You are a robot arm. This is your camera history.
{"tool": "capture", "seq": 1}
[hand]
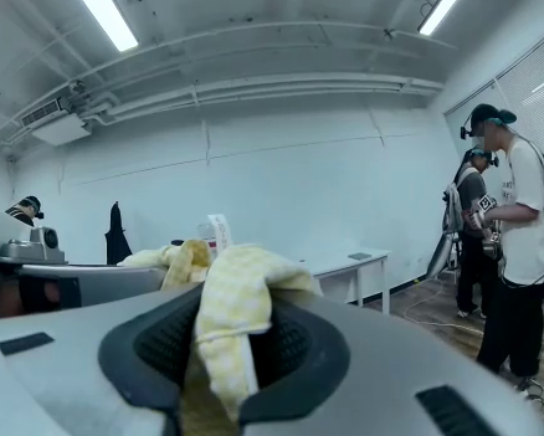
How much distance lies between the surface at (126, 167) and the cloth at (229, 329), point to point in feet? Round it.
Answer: 9
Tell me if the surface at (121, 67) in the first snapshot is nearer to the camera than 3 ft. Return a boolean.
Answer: False
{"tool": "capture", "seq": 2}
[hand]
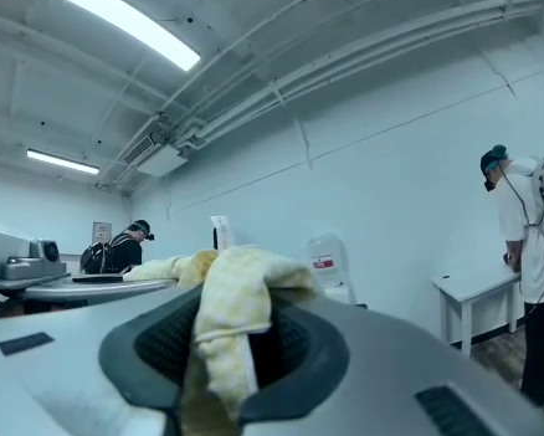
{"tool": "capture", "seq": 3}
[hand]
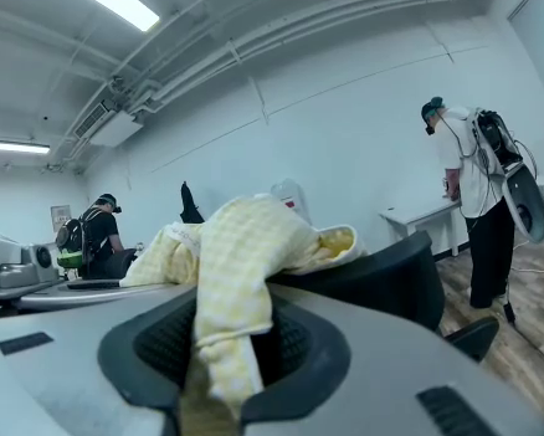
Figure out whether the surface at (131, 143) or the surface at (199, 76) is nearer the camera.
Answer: surface at (199, 76)
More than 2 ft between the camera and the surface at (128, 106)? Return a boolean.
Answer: True
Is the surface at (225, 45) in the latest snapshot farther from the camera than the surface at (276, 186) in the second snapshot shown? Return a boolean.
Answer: False
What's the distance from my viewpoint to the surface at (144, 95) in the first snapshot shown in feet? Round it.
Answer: 6
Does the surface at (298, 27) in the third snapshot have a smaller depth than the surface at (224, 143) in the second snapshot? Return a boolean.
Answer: True
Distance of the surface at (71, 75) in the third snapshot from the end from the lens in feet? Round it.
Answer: 3
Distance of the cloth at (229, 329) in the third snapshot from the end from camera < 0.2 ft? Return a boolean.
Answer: False
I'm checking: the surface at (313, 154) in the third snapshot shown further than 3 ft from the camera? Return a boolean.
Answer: True
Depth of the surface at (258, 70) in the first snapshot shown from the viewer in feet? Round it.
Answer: 7
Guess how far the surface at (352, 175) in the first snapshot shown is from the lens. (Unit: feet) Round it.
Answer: 7
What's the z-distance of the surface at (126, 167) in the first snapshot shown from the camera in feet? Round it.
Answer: 6
